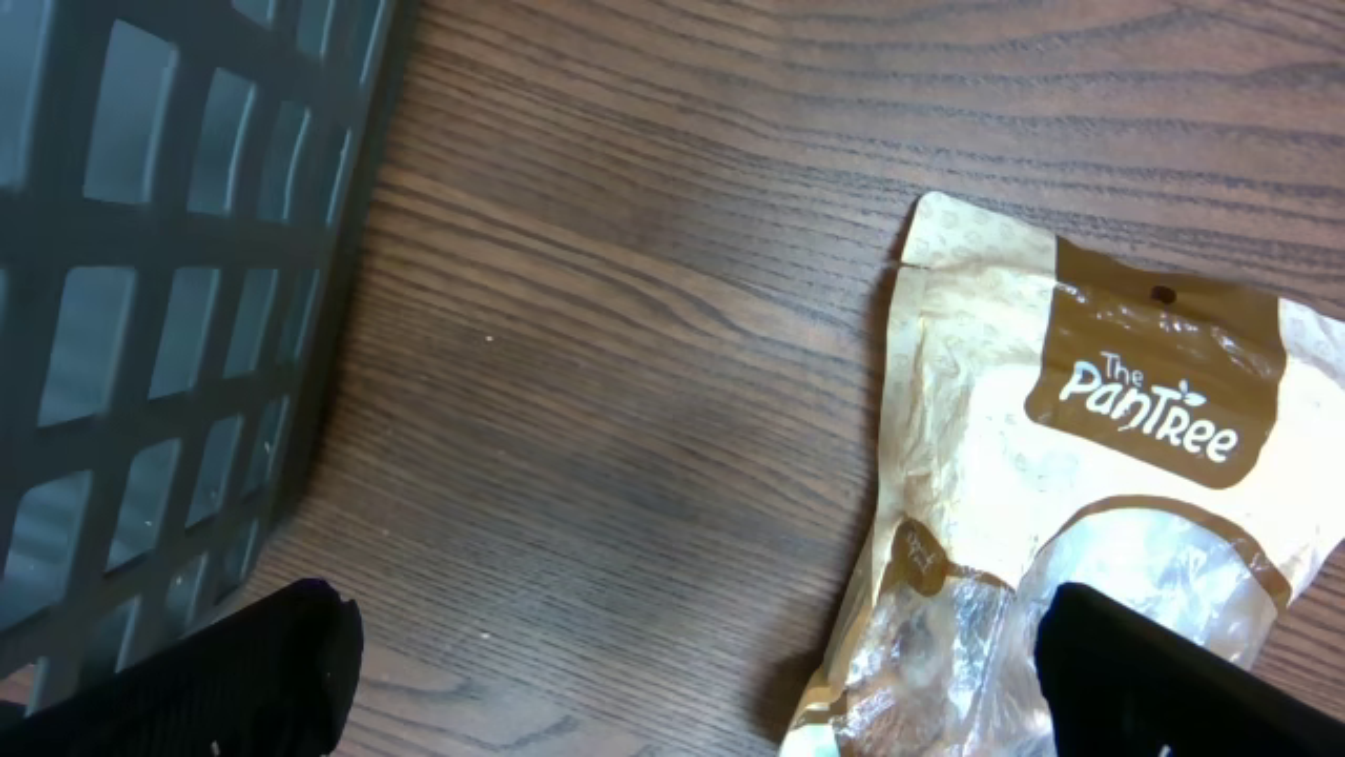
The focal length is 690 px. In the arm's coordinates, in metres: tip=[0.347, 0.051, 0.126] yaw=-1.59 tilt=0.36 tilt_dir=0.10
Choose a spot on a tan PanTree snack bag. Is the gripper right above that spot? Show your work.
Tan PanTree snack bag: pixel (1114, 396)
Where the gripper would land: (688, 440)
Gap right in the image: about 0.121 m
Gap up in the image: about 0.020 m
Image right, in the arm's axes = (cos(yaw), sin(yaw)) = (cos(-1.59), sin(-1.59)) = (-0.019, -1.000)
Image up, in the arm's axes = (-sin(yaw), cos(yaw)) = (1.000, -0.019)
Move = gap right * image right + gap up * image up = 0.121 * (-0.019, -1.000) + 0.020 * (1.000, -0.019) = (0.018, -0.121) m
New position = tip + move = (0.347, 0.051) + (0.018, -0.121) = (0.365, -0.070) m
Length of the move = sqrt(0.018^2 + (-0.121)^2) = 0.122 m
Lined up (within 0.02 m)? 0.122 >= 0.02, so no
